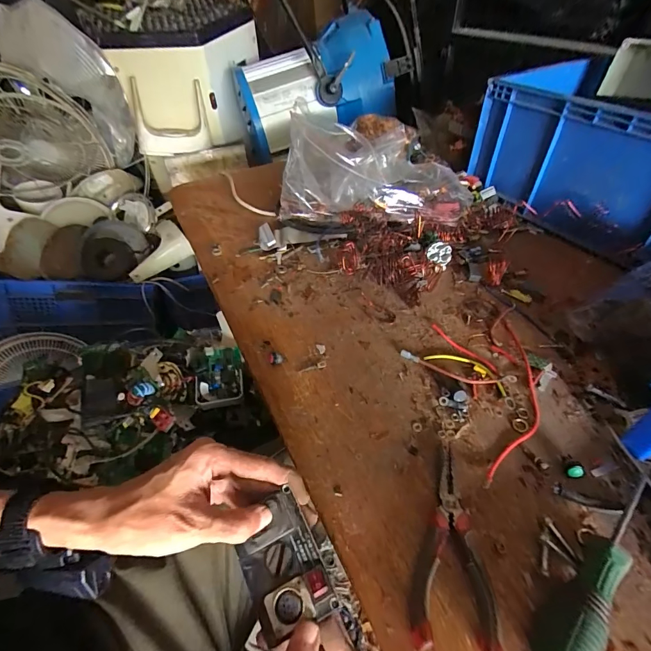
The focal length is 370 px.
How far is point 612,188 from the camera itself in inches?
20.01

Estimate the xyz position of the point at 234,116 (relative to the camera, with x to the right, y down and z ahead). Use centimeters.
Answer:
(-28.4, -65.4, 114.4)

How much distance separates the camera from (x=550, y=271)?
526mm

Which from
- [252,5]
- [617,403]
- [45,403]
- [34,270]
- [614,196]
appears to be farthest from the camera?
[252,5]

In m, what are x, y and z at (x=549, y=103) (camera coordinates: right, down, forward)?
(0.334, -0.331, 0.544)

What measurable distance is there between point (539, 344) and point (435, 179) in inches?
11.83

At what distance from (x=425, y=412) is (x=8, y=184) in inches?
59.66

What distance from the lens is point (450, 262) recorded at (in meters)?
0.556

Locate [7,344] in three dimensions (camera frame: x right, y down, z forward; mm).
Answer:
(-917, 54, 1052)

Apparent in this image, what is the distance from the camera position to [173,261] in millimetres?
1126

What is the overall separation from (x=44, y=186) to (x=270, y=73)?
0.835 metres

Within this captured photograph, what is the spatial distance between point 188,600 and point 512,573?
1.118 feet

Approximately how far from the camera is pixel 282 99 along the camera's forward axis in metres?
1.013

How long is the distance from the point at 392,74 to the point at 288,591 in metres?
1.120

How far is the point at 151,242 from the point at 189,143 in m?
0.332

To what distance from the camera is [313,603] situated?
0.250 metres

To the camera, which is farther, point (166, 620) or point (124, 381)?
point (124, 381)

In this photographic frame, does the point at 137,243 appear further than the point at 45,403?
Yes

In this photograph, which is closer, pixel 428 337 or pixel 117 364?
pixel 428 337

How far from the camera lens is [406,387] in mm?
408

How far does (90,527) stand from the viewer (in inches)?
9.95

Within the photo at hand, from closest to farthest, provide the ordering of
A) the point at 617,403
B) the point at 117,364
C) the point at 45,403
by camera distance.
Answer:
the point at 617,403 < the point at 45,403 < the point at 117,364

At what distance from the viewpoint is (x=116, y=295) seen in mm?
1104
